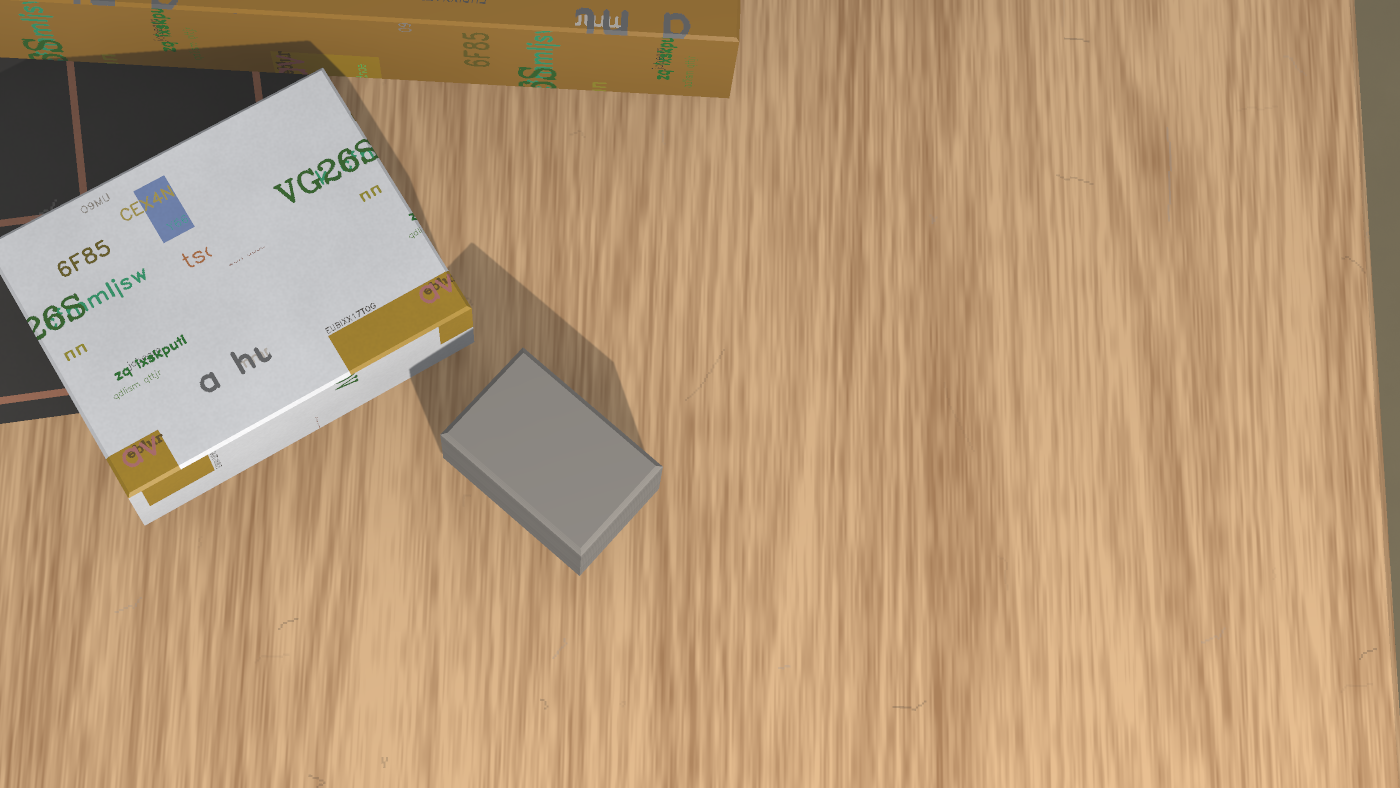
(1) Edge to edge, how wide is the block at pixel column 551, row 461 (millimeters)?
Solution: I'd estimate 31mm.
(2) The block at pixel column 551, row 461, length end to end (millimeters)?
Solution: I'd guess 45mm.
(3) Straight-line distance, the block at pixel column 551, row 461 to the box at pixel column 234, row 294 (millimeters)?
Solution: Approximately 82mm.
